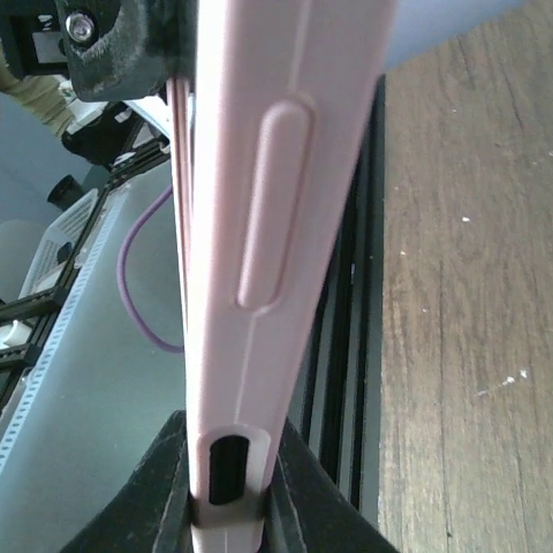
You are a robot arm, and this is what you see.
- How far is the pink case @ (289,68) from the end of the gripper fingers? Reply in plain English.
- The pink case @ (289,68) lies roughly 7.8 cm from the fingertips.
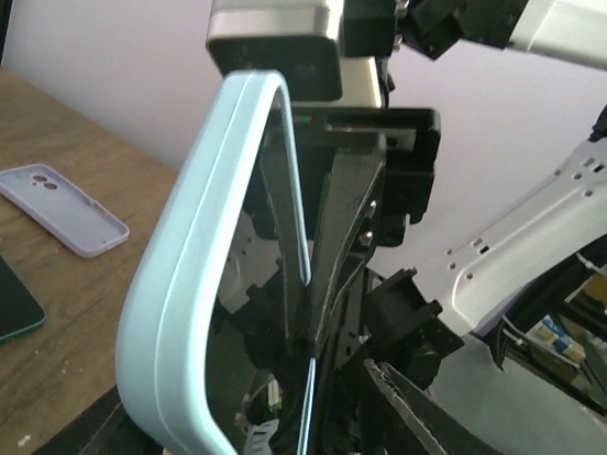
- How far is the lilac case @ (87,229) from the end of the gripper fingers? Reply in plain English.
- The lilac case @ (87,229) lies roughly 44.0 cm from the fingertips.
